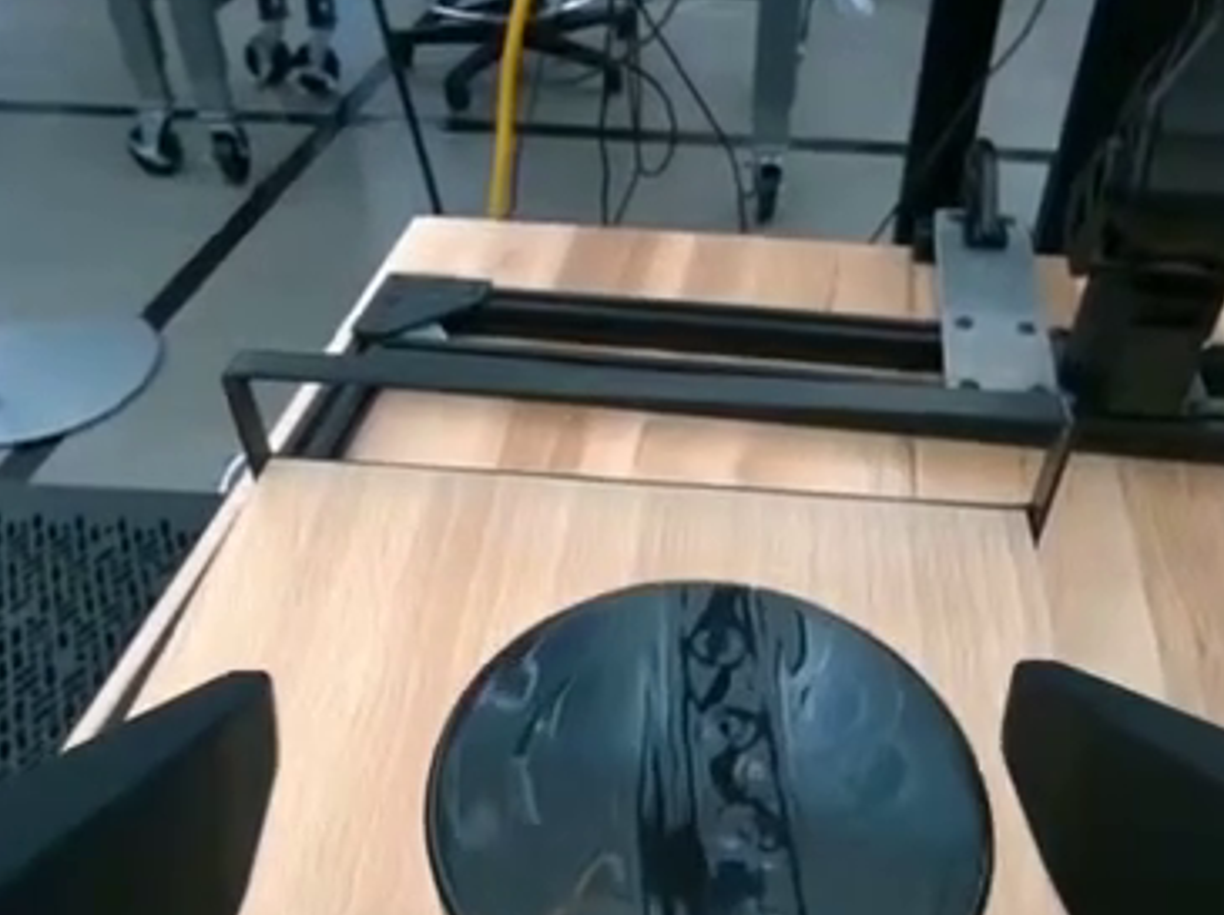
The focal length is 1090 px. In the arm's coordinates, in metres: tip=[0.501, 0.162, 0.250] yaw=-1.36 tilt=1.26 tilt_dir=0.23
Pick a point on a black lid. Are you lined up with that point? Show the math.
Black lid: at (702, 789)
Going straight down, the gripper lands at: (659, 717)
Error right in the image ≈ 0.002 m
Error up in the image ≈ -0.022 m
Image right, in the arm's axes = (cos(yaw), sin(yaw)) = (cos(-1.36), sin(-1.36)) = (0.209, -0.978)
Image up, in the arm's axes = (-sin(yaw), cos(yaw)) = (0.978, 0.209)
Move = error right × image right + error up × image up = 0.002 × (0.209, -0.978) + (-0.022) × (0.978, 0.209) = (-0.021, -0.007) m
Goal = tip + move = (0.501, 0.162) + (-0.021, -0.007) = (0.480, 0.155) m
Distance to move = √((-0.021)² + (-0.007)²) = 0.022 m
Lined up (within 0.02 m)? 0.022 ≥ 0.02, so no
